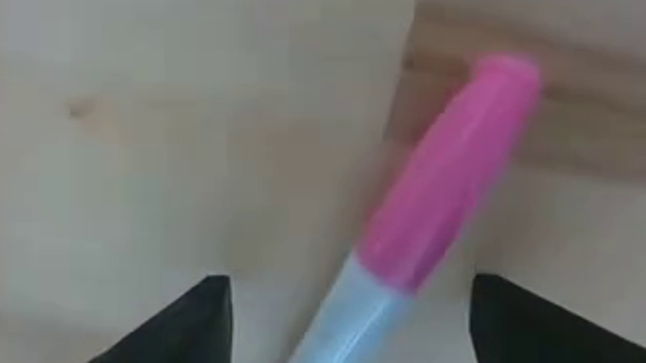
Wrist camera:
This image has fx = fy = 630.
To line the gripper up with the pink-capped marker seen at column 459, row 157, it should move 1.3cm right and 2.8cm up.
